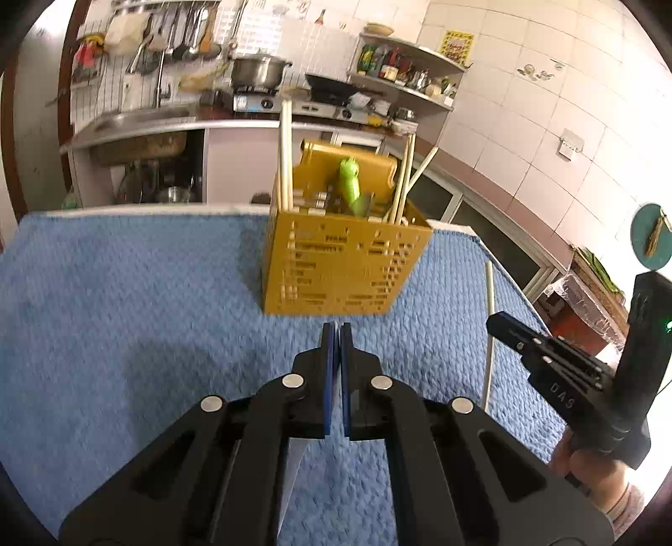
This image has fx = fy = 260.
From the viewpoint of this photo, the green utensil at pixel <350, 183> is 0.24 m away.
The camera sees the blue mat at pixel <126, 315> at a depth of 0.21 m.
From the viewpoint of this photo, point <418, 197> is 1.19 m away.
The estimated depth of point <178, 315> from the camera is 0.23 m.
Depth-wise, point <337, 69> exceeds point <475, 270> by 0.88 m.
